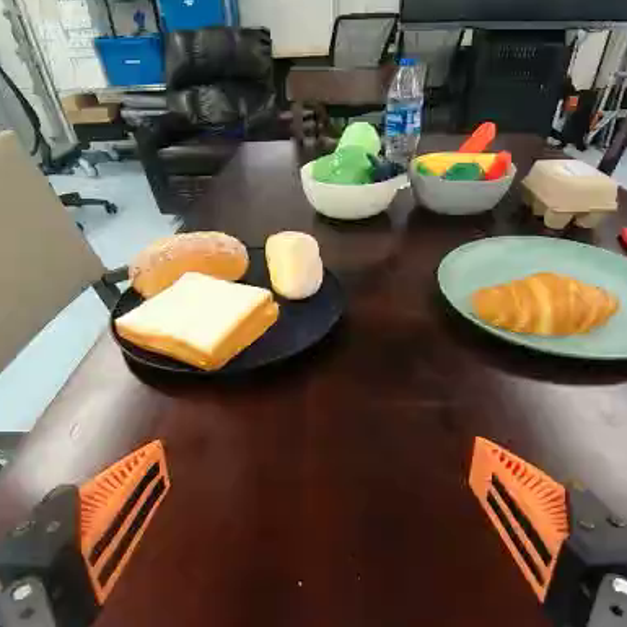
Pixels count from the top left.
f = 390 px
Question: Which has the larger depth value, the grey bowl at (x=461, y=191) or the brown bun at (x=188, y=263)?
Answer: The grey bowl.

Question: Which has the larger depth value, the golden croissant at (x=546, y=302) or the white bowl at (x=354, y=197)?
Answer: The white bowl.

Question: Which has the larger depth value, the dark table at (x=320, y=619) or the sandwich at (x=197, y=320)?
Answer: The sandwich.

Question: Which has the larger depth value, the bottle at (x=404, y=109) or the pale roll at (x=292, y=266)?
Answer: The bottle.

